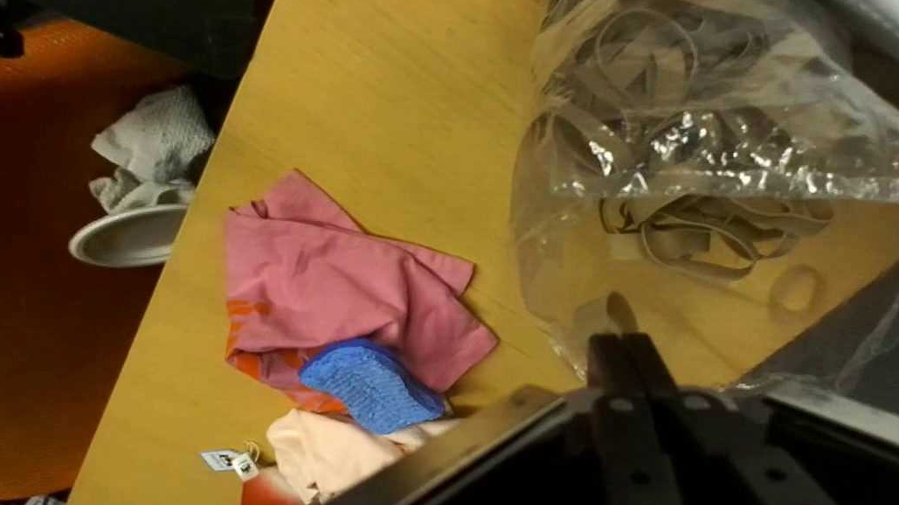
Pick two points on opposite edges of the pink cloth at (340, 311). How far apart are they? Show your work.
True span ≈ 21.2 cm
Opposite edges: (225, 251), (461, 375)
Span in pixels = √((461 - 225)² + (375 - 251)²) = 267 px
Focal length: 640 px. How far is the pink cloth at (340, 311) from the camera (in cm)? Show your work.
Depth = focal length · true span / span in pixels = 640 · 21.2 / 267 = 50.8 cm
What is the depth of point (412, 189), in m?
0.473
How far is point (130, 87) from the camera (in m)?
0.638
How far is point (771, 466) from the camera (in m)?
0.097
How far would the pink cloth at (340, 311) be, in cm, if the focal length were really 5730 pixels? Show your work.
Depth = focal length · true span / span in pixels = 5730 · 21.2 / 267 = 455.0 cm
